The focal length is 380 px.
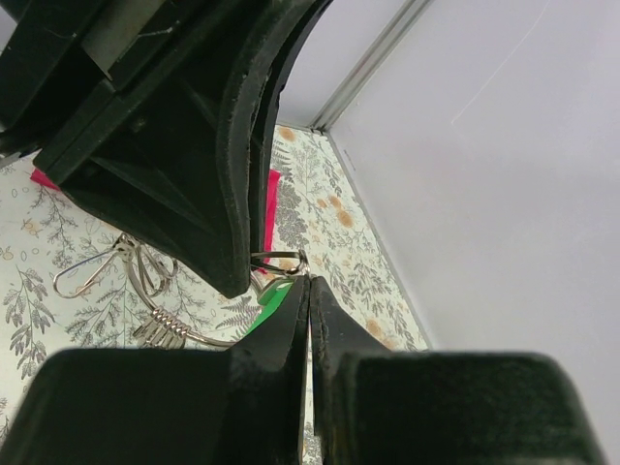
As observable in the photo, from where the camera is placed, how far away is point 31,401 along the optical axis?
0.105 feet

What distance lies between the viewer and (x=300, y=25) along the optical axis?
108 millimetres

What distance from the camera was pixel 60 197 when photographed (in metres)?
0.433

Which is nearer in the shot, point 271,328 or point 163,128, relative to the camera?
point 271,328

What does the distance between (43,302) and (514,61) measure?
27.88 inches

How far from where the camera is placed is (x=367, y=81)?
2.674 feet

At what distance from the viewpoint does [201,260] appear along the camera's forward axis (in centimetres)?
15.1

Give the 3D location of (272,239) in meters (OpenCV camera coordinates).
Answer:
(-0.063, 0.004, 0.592)

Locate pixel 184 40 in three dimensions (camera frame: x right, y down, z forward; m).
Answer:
(-0.029, -0.044, 0.084)

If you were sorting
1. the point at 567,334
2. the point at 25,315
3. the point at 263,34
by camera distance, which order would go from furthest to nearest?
the point at 567,334 > the point at 25,315 > the point at 263,34

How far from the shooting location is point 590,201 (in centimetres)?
51.5

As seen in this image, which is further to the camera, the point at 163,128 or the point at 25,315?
the point at 25,315

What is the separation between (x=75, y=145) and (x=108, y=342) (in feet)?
1.089

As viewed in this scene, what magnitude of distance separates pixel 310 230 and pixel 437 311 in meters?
0.279

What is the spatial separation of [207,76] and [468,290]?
639mm

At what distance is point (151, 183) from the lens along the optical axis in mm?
125

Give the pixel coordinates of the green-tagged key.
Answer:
[274, 301]

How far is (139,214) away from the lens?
14.0cm
